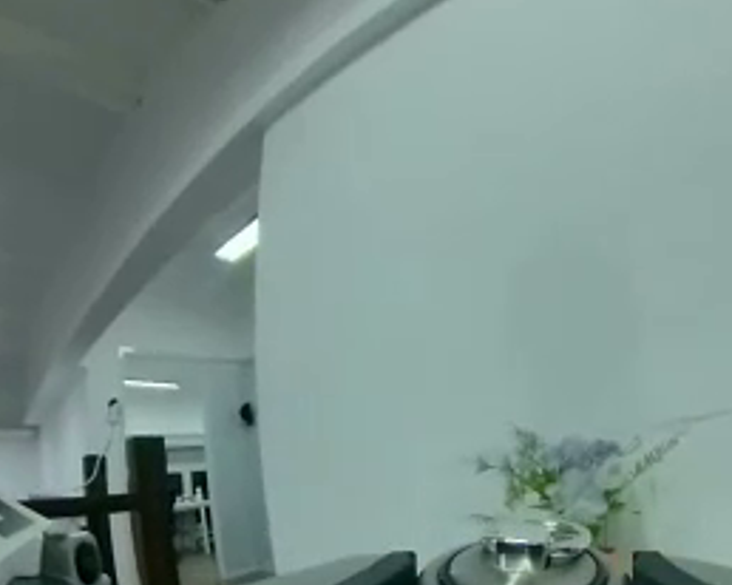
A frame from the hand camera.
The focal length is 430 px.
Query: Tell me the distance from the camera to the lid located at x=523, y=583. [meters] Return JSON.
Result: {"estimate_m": 0.074}
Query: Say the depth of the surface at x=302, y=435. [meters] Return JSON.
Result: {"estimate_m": 0.999}
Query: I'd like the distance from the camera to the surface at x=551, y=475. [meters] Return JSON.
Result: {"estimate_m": 0.451}
